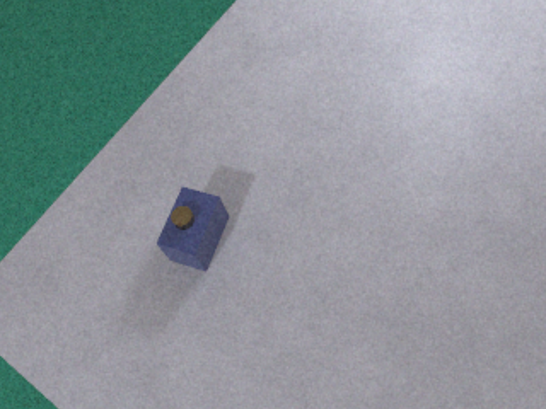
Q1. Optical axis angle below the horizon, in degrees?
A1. 63 degrees

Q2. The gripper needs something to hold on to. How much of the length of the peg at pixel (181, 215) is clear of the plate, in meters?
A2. 0.010 meters

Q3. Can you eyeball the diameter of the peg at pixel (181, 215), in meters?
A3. 0.020 meters

